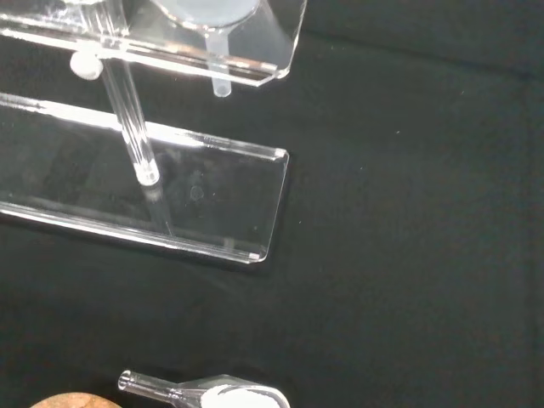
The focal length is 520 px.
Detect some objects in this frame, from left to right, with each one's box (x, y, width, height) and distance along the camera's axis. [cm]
- clear acrylic rack: [0, 0, 305, 264], 39.5 cm
- white ball: [70, 51, 34, 30], 24.5 cm
- clear glass tube: [81, 0, 79, 186], 22.2 cm

